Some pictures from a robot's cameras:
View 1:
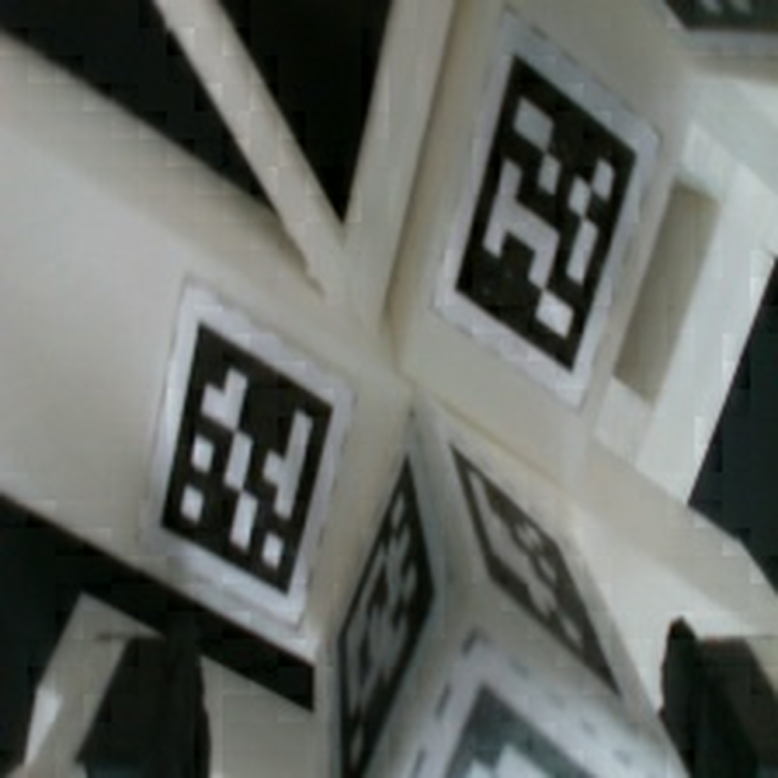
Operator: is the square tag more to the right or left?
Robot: right
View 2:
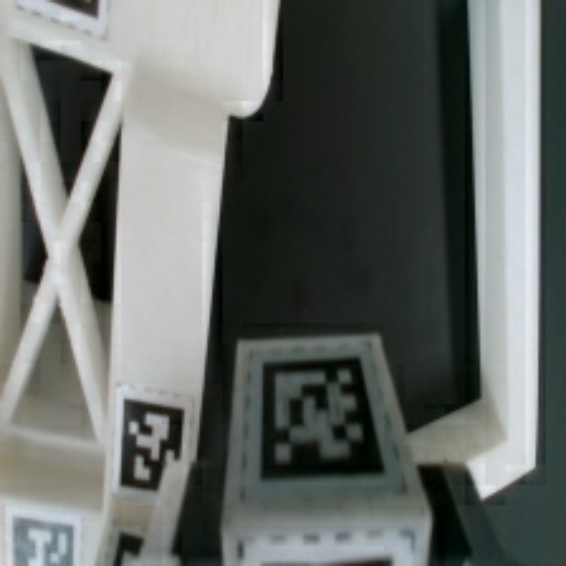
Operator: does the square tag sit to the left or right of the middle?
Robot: left
